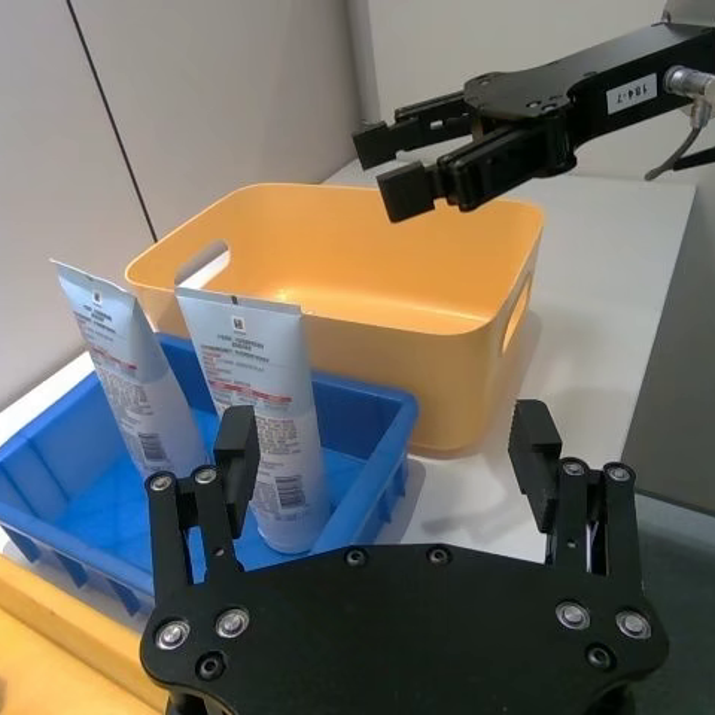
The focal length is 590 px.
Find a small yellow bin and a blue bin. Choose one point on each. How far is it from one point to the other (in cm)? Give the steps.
Small yellow bin: pixel (413, 304), depth: about 59.2 cm
Blue bin: pixel (61, 487), depth: about 42.9 cm
Offset in the image plane: about 31.1 cm
Depth offset = 59.2 - 42.9 = 16.3 cm
Distance = sqrt(offset in the image plane^2 + depth offset^2) = sqrt(31.1^2 + 16.3^2) = 35.1 cm
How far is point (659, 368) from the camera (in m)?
0.996
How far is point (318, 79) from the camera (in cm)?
84.8
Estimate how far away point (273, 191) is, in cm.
57.7
